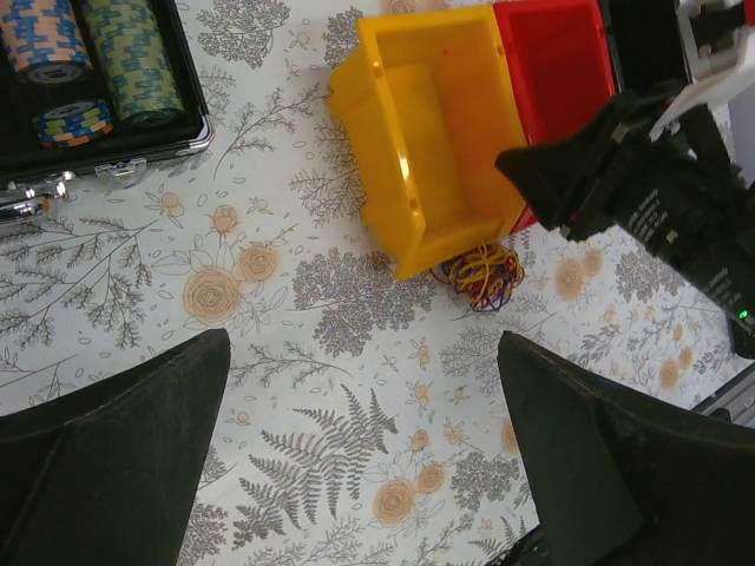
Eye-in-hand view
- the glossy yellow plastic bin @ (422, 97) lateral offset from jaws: Right: 47 millimeters
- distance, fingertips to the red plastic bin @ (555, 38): 409 millimeters
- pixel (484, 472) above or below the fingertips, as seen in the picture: Below
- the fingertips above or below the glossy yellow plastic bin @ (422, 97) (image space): Below
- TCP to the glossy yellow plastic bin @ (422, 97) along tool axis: 304 millimeters
